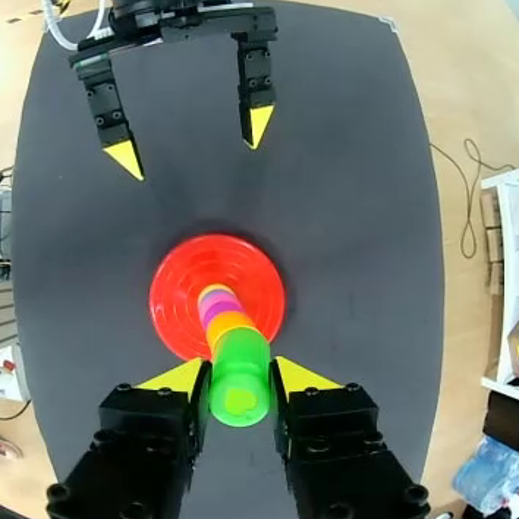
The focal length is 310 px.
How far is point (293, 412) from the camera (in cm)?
7.8
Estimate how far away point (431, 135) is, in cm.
124.0
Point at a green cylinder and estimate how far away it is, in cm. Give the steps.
Pixel: (238, 399)
Edges: (211, 376), (269, 376)
Span in pixels = 269 − 211 = 58 px
Real span ≈ 2.1 cm
Depth = focal length × real span / span in pixels = 310 × 2.1 / 58 = 11.2 cm
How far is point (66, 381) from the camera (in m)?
0.363
